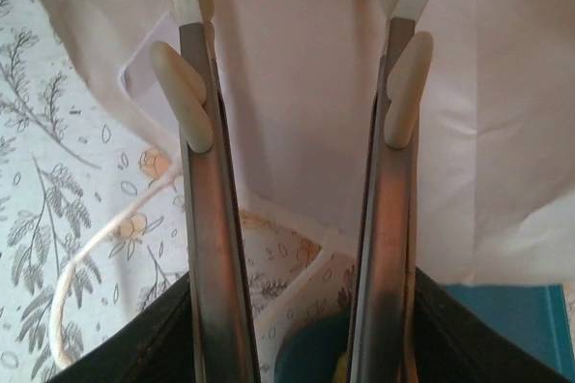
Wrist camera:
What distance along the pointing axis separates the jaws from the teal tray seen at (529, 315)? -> Roughly 0.150 meters.
